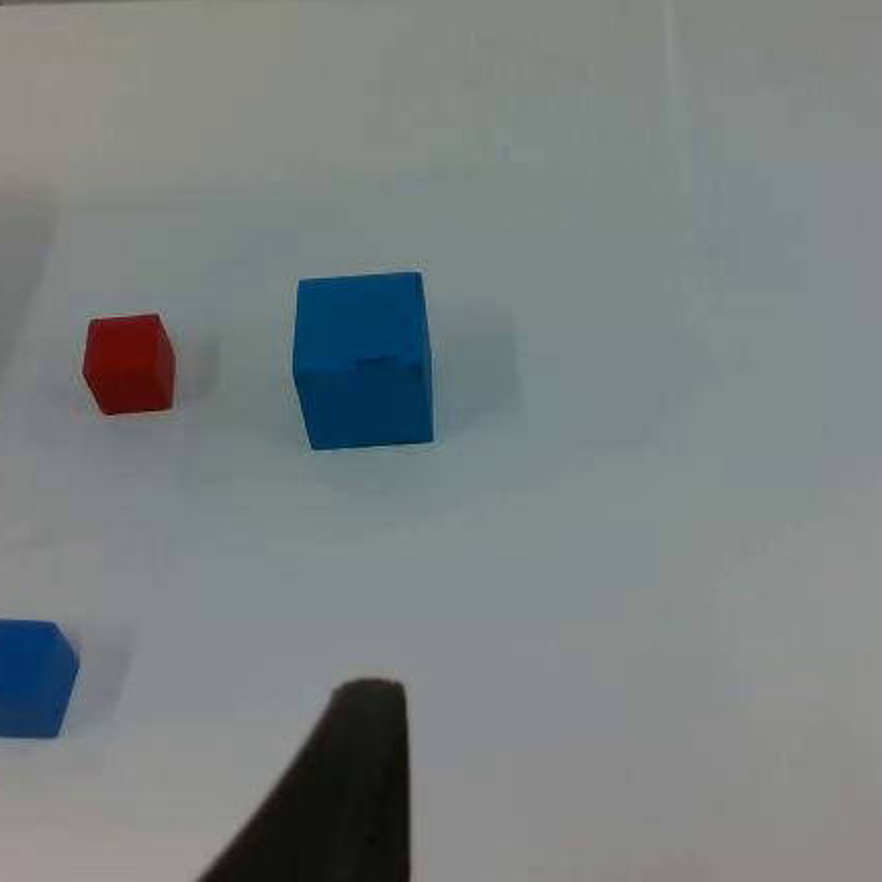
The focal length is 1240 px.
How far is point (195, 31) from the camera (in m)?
0.703
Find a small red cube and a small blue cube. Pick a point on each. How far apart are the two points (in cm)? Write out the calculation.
Small red cube: pixel (129, 363), depth ≈ 50.1 cm
Small blue cube: pixel (11, 674), depth ≈ 41.3 cm
Gap in the image plane ≈ 10.8 cm
Depth gap = 50.1 − 41.3 = 8.8 cm
Total distance = √(gap in the image plane² + depth gap²) = √(10.8² + 8.8²) = 13.9 cm
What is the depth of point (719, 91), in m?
0.638
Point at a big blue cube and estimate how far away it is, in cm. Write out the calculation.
Position in the image: (363, 361)
Edges: (356, 276), (367, 446)
Span in pixels = √((367 − 356)² + (446 − 276)²) = 170 px
Actual span ≈ 6.7 cm
Depth = focal length × actual span ÷ span in pixels = 1240 × 6.7 ÷ 170 = 48.9 cm
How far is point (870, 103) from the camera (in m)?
0.625
